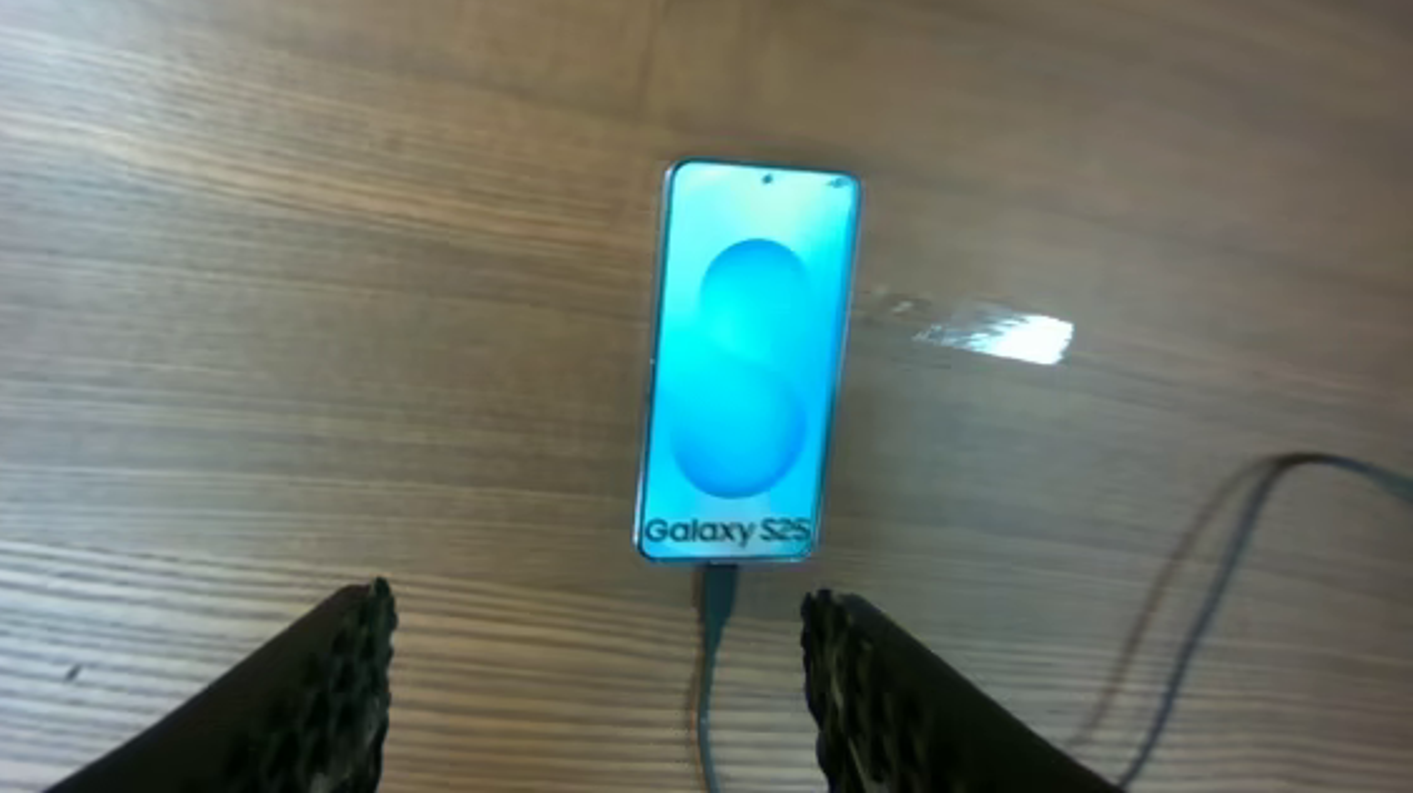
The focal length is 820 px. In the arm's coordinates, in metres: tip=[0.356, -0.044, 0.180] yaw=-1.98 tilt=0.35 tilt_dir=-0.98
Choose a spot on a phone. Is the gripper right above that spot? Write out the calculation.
Phone: pixel (764, 219)
Where the gripper would land: (502, 349)
Error right in the image ≈ 0.089 m
Error up in the image ≈ 0.045 m
Image right, in the arm's axes = (cos(yaw), sin(yaw)) = (cos(-1.98), sin(-1.98)) = (-0.398, -0.917)
Image up, in the arm's axes = (-sin(yaw), cos(yaw)) = (0.917, -0.398)
Move = error right · image right + error up · image up = 0.089 · (-0.398, -0.917) + 0.045 · (0.917, -0.398) = (0.006, -0.100) m
New position = tip + move = (0.356, -0.044) + (0.006, -0.100) = (0.362, -0.144) m
Distance to move = √(0.006² + (-0.100)²) = 0.100 m
Lined up (within 0.02 m)? 0.100 ≥ 0.02, so no
